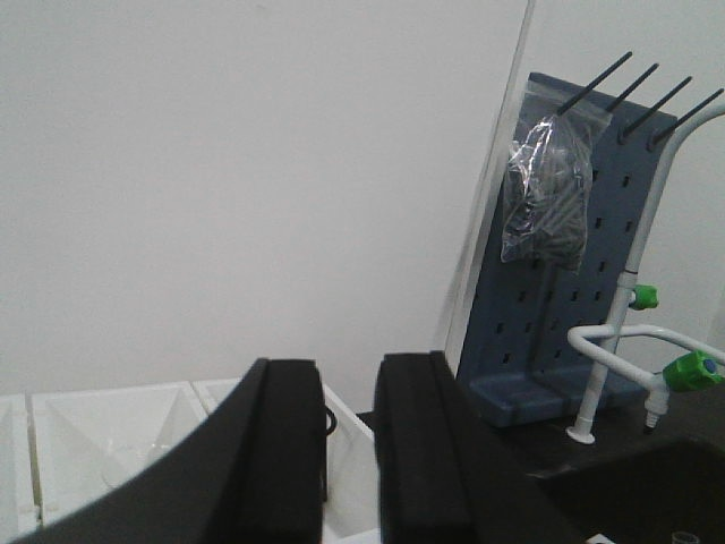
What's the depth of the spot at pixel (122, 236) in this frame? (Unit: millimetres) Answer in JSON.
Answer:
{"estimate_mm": 615}
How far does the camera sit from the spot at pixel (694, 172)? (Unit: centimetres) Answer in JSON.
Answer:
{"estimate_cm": 117.2}
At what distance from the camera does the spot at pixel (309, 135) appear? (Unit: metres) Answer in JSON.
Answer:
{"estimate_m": 0.697}
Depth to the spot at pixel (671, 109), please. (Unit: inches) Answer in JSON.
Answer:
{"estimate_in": 40.7}
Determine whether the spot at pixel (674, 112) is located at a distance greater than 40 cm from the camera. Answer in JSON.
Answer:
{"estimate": true}
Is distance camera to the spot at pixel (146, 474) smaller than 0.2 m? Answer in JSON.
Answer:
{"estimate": true}
